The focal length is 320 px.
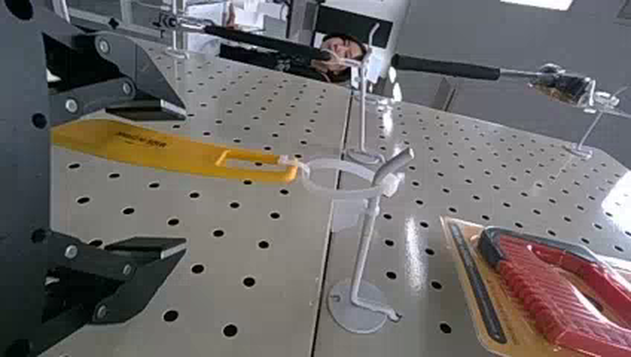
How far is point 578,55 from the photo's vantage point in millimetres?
1509

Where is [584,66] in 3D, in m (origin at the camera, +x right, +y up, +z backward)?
(1.249, 0.526, -1.519)

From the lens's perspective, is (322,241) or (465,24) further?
(465,24)

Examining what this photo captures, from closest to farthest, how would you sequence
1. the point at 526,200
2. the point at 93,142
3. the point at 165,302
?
the point at 93,142 < the point at 165,302 < the point at 526,200

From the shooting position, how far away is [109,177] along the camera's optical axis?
8.84 inches

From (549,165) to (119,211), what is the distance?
1.566ft

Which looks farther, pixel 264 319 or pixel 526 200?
pixel 526 200

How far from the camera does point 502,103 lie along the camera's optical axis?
1.736 meters

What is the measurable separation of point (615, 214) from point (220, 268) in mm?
398

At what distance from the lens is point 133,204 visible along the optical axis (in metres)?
0.209

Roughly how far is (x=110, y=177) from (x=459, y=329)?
0.809 ft

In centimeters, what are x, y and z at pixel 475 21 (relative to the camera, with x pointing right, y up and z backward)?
(75.0, 75.4, -155.3)

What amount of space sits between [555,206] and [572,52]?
163.2cm

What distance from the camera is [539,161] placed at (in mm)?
423

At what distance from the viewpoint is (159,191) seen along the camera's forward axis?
225 mm

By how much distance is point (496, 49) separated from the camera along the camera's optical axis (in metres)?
1.579

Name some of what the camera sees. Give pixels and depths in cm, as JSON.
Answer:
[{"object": "yellow handle", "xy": [170, 152], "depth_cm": 13.2}, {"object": "white hook", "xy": [363, 246], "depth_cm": 16.0}]

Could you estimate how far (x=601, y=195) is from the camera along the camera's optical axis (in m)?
0.373
